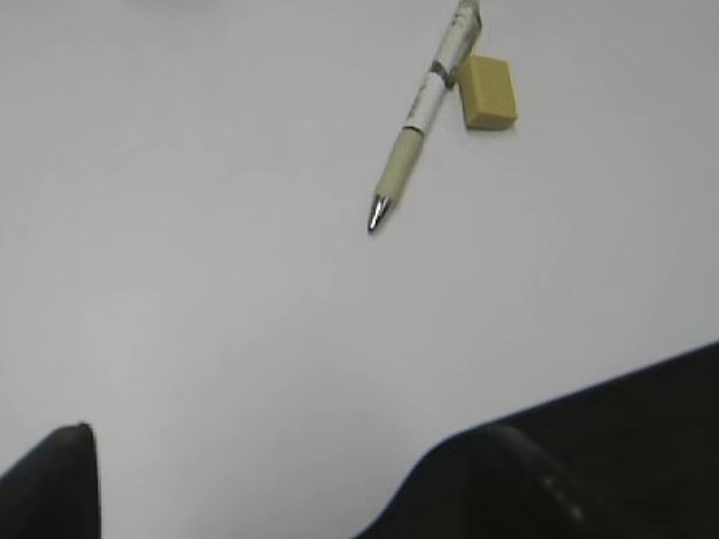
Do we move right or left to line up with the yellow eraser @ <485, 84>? right
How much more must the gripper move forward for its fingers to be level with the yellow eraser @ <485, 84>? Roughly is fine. 28 centimetres
